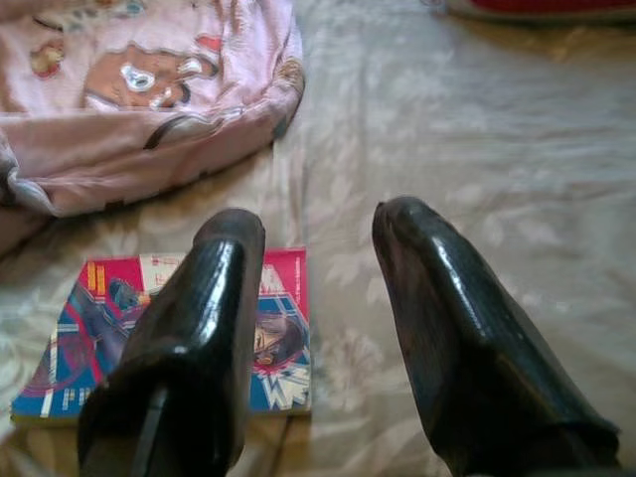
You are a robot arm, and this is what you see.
How far does the spot at pixel <256, 135> sit from the spot at pixel <28, 174>? Answer in inches.
about 8.9 in
Is the spot at pixel <346, 181> farther from the camera than the spot at pixel <354, 414>?
yes
I need to know which is nearer the camera, the spot at pixel <39, 285> or the spot at pixel <256, 135>.
the spot at pixel <39, 285>
What distance is the spot at pixel <57, 287> from the camera at? Answer in inches.
about 13.8 in
Tell me the distance from the viewpoint to the spot at pixel <28, 174>. Answer in inches.
about 14.3 in
Measure how far the spot at pixel <52, 139> and the spot at pixel <346, 181> are from each other. Answer in inches.
about 11.6 in
i need the depth for the spot at pixel <52, 139>
Answer in inches.
about 15.2 in
